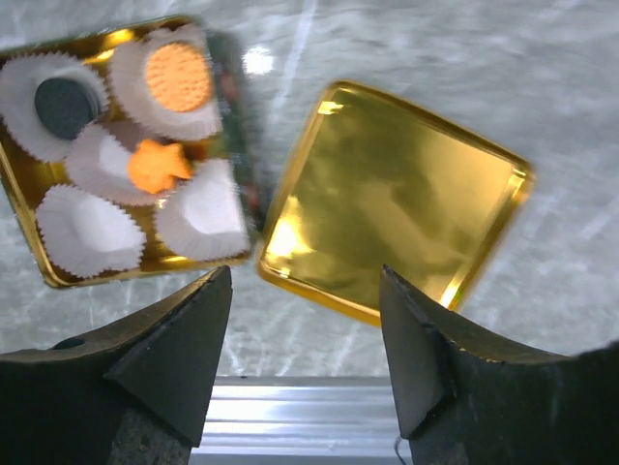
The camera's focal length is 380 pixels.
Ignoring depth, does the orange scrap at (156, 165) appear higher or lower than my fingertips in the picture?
In the picture, the orange scrap at (156, 165) appears higher than the fingertips.

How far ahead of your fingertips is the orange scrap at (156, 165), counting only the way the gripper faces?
I'd say 13.3 cm.

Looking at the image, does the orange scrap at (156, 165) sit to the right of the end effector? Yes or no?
No

